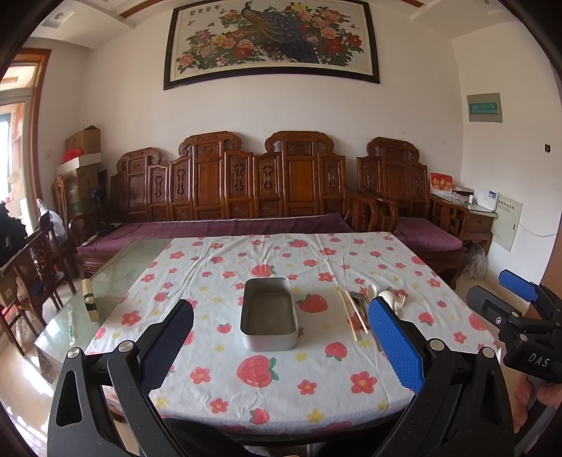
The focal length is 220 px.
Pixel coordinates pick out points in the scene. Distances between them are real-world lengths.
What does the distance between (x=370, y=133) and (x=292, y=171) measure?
29.13 inches

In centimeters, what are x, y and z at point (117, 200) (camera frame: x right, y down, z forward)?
(-151.6, -36.1, 157.1)

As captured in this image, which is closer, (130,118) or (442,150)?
(130,118)

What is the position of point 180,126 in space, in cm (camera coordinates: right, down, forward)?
(-82.5, -93.1, 146.3)

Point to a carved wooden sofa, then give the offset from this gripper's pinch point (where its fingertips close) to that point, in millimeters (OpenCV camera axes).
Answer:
[246,197], offset (-259, -348, 1453)

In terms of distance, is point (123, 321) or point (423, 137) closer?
point (123, 321)

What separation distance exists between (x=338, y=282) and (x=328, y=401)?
0.39 m

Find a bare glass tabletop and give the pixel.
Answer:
[116,278]

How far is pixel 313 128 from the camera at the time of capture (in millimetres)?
1507

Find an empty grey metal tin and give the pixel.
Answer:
(269, 315)

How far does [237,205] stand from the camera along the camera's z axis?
1.60 m

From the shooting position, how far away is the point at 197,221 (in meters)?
1.55

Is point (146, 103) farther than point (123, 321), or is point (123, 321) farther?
point (146, 103)

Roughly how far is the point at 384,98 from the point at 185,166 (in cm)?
173.9

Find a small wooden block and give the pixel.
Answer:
(90, 301)

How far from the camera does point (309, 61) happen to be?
126.5 centimetres

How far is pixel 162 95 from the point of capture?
52.83 inches

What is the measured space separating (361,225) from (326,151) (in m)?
0.67

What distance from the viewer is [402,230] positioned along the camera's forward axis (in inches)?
48.80

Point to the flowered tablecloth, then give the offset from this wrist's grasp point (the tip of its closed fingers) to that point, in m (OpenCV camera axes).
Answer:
[281,380], offset (0.001, 0.235, 0.221)

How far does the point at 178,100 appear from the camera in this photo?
1.37 meters

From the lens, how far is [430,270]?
2.214ft
